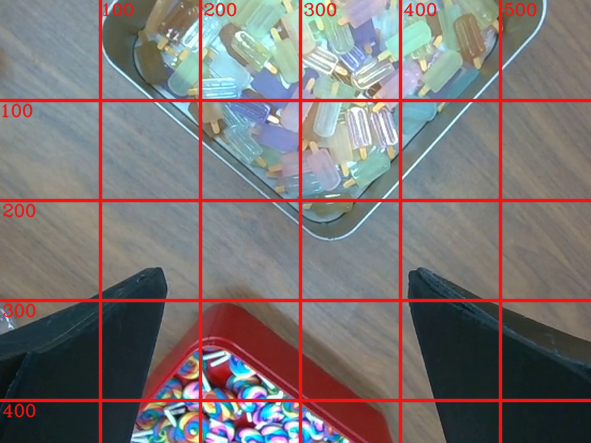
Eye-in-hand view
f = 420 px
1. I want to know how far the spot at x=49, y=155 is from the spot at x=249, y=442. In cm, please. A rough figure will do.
about 26 centimeters
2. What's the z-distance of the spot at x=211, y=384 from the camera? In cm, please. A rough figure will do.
about 33 centimeters
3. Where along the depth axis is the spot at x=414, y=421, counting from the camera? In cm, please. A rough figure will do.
about 35 centimeters
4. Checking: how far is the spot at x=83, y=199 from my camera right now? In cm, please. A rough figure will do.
about 30 centimeters
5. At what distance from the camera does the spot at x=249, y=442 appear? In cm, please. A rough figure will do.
about 33 centimeters
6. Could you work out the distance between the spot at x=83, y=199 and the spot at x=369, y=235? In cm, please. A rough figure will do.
about 21 centimeters
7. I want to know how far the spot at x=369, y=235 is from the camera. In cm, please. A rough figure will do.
about 31 centimeters
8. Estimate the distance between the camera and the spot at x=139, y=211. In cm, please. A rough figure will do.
about 30 centimeters
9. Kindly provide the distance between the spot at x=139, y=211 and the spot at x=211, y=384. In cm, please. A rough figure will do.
about 14 centimeters
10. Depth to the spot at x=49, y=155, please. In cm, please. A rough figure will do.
about 29 centimeters
